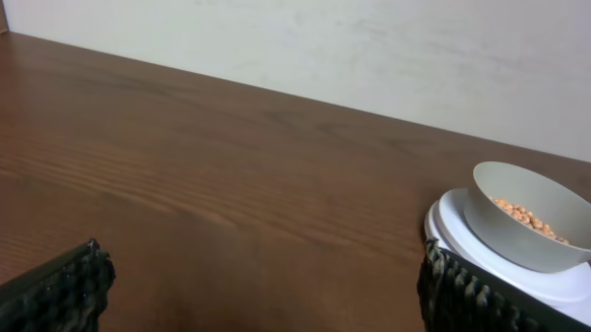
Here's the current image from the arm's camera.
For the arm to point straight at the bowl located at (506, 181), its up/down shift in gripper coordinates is 11 cm down.
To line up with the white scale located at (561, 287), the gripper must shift right.
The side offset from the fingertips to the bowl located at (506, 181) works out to 26 cm right.
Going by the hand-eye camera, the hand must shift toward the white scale down.
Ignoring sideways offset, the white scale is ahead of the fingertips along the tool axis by 13 cm.
